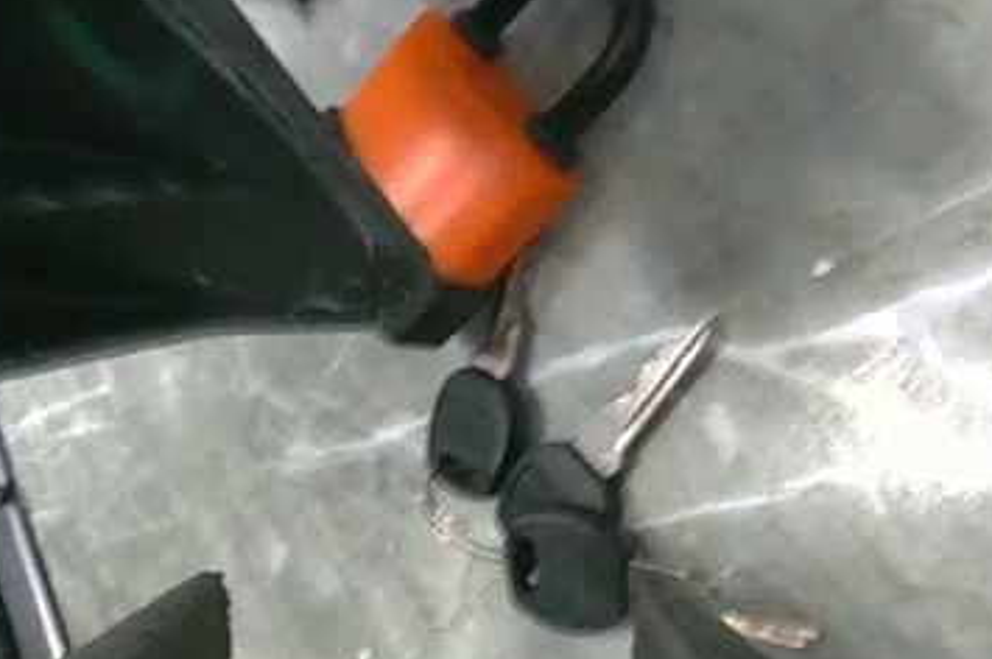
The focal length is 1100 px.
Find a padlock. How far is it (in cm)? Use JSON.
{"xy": [470, 168], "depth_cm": 17.9}
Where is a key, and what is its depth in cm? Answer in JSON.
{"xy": [484, 414], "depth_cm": 19.8}
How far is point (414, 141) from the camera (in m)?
0.182
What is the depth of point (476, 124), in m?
0.178
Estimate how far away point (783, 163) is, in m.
0.163
